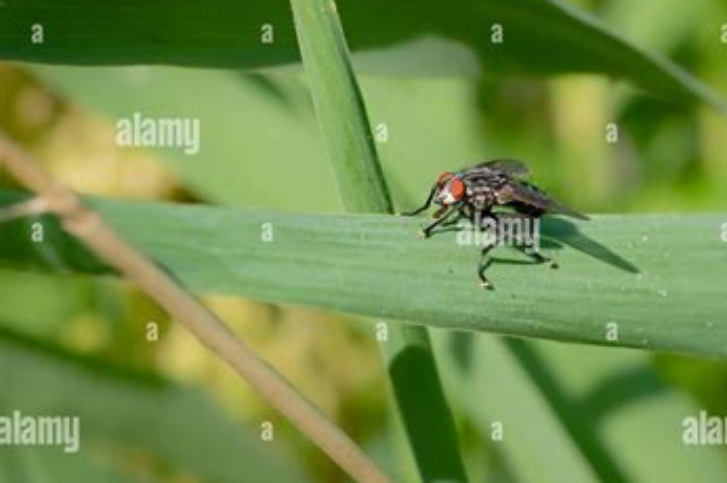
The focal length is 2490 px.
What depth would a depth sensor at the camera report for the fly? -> As far as I can tell, the fly is 18.0 cm from the camera.
